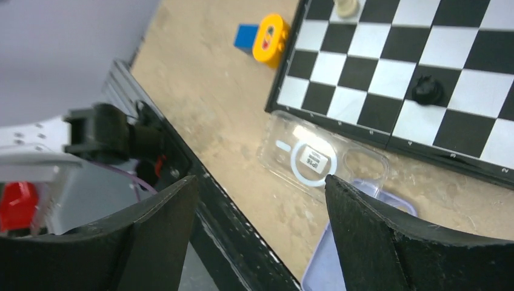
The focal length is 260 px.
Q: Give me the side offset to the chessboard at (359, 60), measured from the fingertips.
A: 108 mm right.
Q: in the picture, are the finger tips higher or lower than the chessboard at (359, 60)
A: Lower.
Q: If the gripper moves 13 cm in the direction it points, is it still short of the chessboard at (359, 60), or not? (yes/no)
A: Yes.
